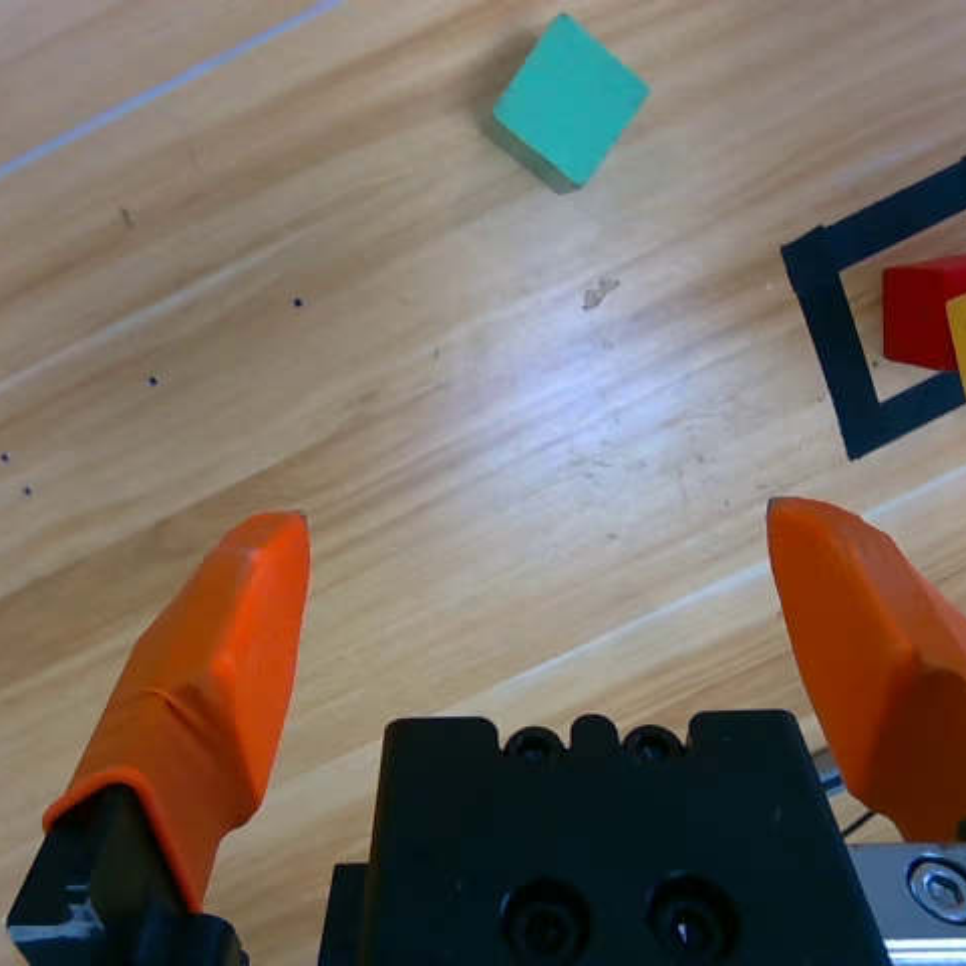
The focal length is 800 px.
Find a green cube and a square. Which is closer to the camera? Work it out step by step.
Green cube: pixel (568, 103), depth ~ 26.8 cm
Square: pixel (902, 300), depth ~ 32.6 cm
Depths: 26.8 < 32.6
Answer: green cube
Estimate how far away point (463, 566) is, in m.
0.356
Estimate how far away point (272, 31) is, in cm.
28.8
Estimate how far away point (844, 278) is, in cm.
33.5
